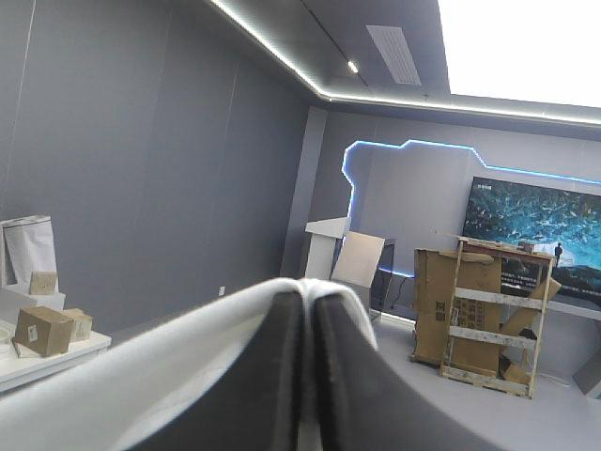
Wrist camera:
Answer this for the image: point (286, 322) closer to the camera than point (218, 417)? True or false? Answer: false
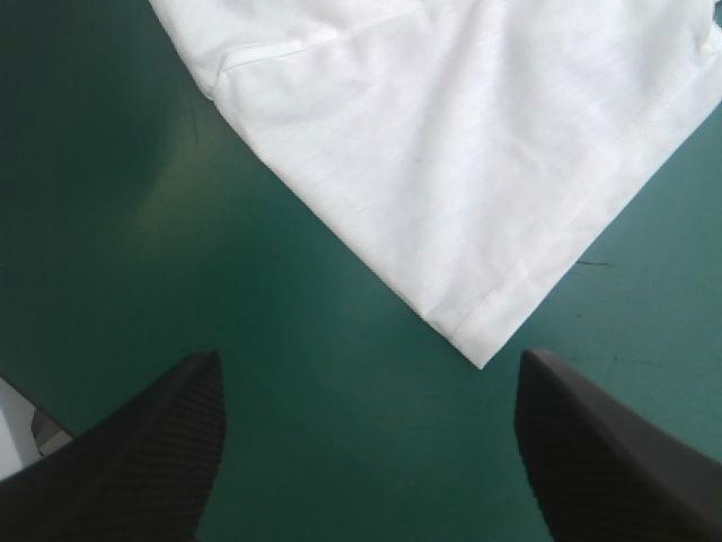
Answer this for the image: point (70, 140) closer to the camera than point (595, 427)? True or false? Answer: false
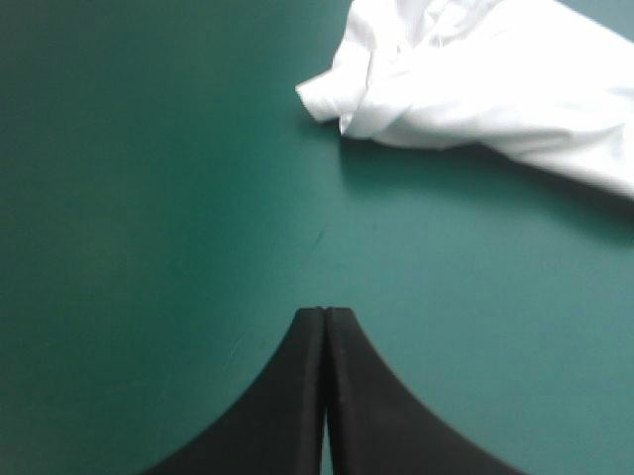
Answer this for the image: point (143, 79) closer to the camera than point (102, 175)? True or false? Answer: false
